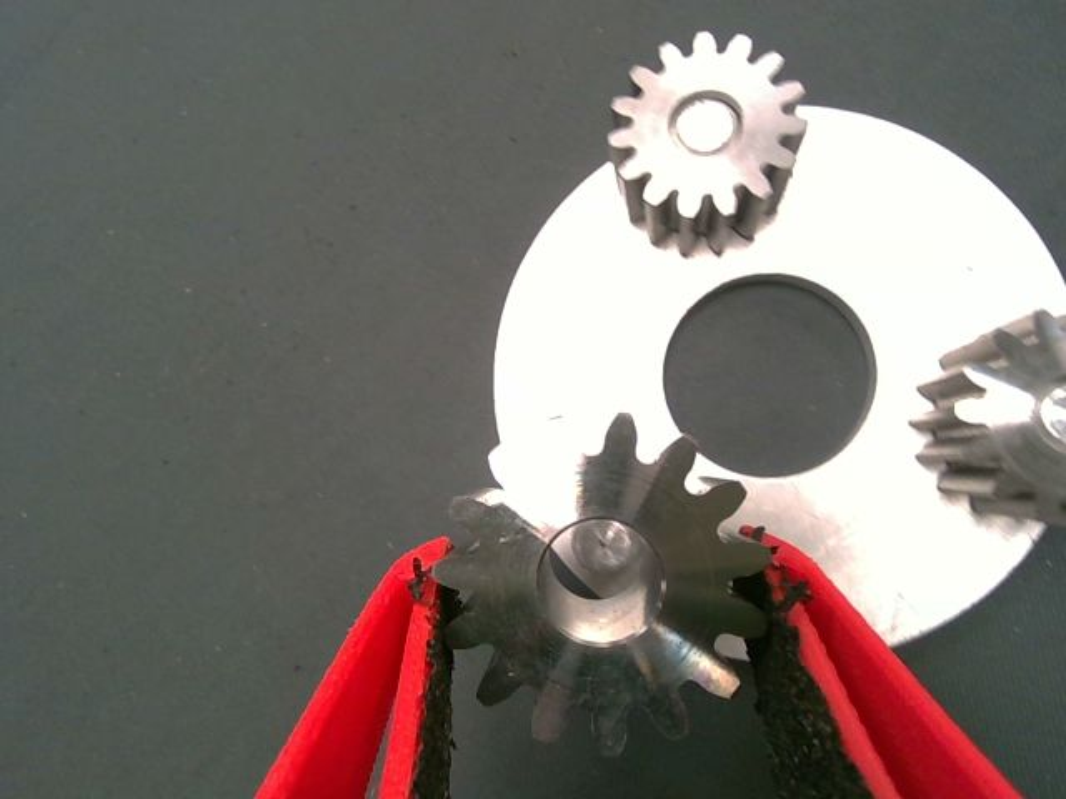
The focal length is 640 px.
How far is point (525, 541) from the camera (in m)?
0.08
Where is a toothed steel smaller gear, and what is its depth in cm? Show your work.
Location: (705, 140)
Edges: (612, 106), (790, 173)
Apparent size = √((790 - 612)² + (173 - 106)²) = 190 px
Actual size ≈ 4.2 cm
Depth = focal length · actual size / apparent size = 640 · 4.2 / 190 = 14.1 cm
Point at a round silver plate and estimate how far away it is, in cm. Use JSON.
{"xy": [890, 223], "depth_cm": 15.9}
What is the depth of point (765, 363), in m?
0.17
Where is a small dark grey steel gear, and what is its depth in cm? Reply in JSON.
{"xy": [996, 423], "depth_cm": 12.7}
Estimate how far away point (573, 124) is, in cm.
18.6
